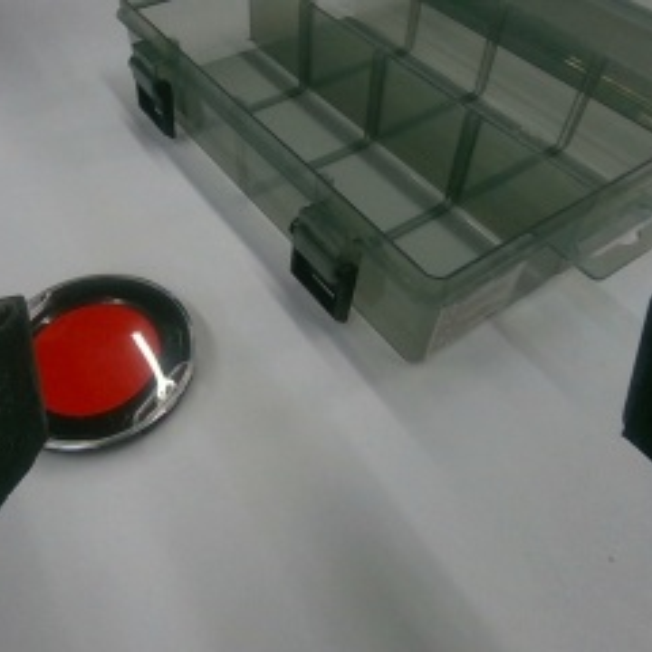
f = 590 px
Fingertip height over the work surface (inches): 2.3
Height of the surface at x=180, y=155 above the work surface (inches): 0.0
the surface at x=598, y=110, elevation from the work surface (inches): 0.9
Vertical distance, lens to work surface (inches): 6.0
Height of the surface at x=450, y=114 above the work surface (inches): 1.4
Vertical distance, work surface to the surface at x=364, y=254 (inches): 1.3
